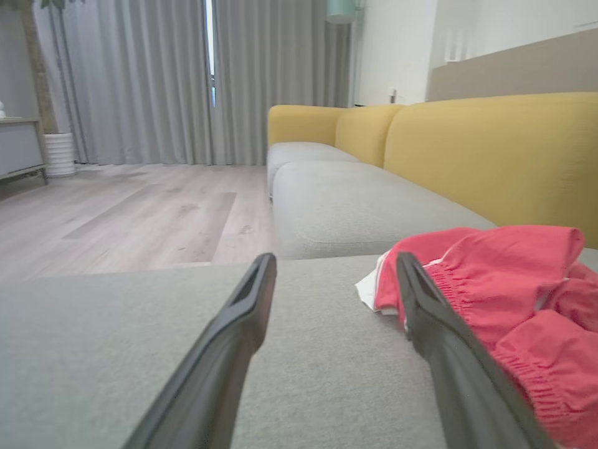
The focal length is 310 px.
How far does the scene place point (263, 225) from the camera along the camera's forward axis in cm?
172.8

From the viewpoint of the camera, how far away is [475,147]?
90.7cm

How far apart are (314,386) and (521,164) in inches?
31.56

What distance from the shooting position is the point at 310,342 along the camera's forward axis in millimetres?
275

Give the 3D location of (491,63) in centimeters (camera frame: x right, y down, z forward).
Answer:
(83.3, -70.5, 124.7)

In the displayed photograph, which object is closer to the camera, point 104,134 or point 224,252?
point 224,252

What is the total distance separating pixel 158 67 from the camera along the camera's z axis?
130.01 inches

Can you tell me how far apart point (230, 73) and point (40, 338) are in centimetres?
356.1

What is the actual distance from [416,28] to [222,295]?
2.186 metres

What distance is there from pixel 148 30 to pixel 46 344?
3.754 meters

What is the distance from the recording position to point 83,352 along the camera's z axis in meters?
0.276

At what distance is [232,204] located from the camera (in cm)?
210.4

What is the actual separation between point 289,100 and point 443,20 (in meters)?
2.082

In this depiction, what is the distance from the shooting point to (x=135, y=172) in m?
3.059

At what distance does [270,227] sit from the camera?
1690 millimetres

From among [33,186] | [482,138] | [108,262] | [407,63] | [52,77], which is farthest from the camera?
[52,77]

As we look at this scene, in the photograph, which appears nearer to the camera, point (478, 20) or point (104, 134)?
point (478, 20)

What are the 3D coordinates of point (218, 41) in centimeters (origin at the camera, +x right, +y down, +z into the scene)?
(-81.4, -188.1, 328.1)

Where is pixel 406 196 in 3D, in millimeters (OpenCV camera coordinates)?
(324, -86, 892)

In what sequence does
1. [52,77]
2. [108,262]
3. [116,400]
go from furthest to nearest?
[52,77] → [108,262] → [116,400]

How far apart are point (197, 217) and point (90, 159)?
2423 mm

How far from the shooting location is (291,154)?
1.901m

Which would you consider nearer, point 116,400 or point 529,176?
point 116,400
